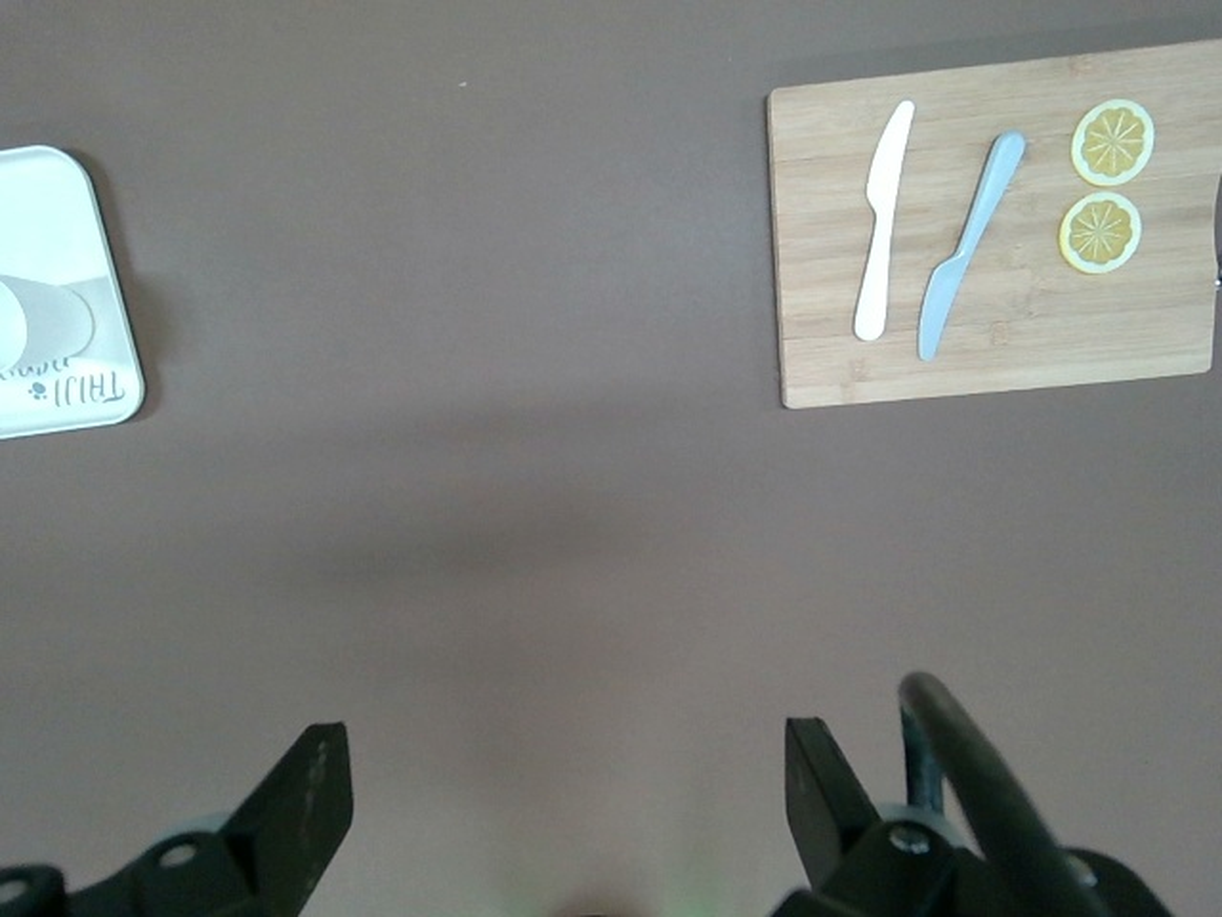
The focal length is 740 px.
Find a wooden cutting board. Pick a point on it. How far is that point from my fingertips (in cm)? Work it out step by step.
Where the fingertips would meet: pixel (567, 730), depth ≈ 16.4 cm
Wooden cutting board: pixel (1033, 323), depth ≈ 56.7 cm
Ahead = object depth - fingertip depth = 56.7 - 16.4 = 40.3 cm
Right of the fingertips ≈ 33.4 cm
Down from the fingertips ≈ -16.6 cm
Straight-line distance = sqrt(ahead^2 + right^2 + down^2) = sqrt(40.3^2 + 33.4^2 + (-16.6)^2) = 54.9 cm
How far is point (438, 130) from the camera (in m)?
0.565
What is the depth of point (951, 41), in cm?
53.8
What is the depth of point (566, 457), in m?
0.612
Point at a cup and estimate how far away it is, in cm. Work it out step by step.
Location: (44, 319)
Edge pixels: (46, 285), (46, 362)
Size in the image = 362 - 285 = 77 px
Actual size ≈ 5.9 cm
Distance = focal length * actual size / size in the image = 740 * 5.9 / 77 = 56.7 cm
